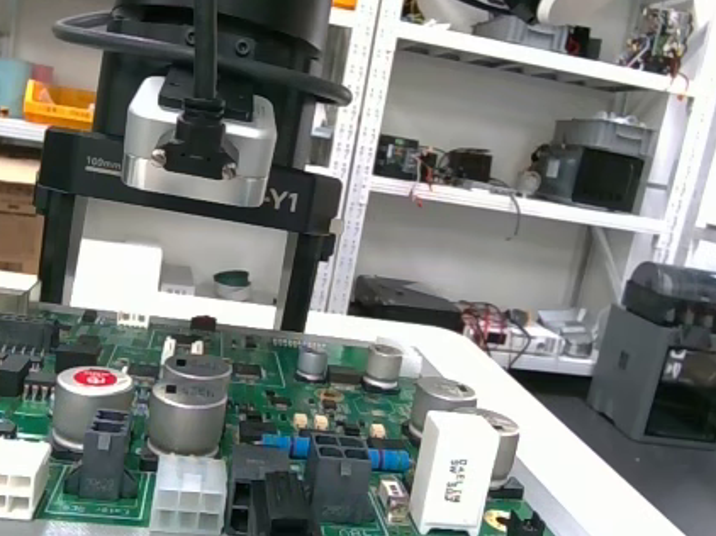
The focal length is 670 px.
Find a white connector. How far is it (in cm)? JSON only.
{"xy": [189, 514], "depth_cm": 13.8}
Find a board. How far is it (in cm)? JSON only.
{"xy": [331, 411], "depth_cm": 21.7}
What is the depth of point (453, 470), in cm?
15.4
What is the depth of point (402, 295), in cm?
278.0
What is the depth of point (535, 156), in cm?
301.9
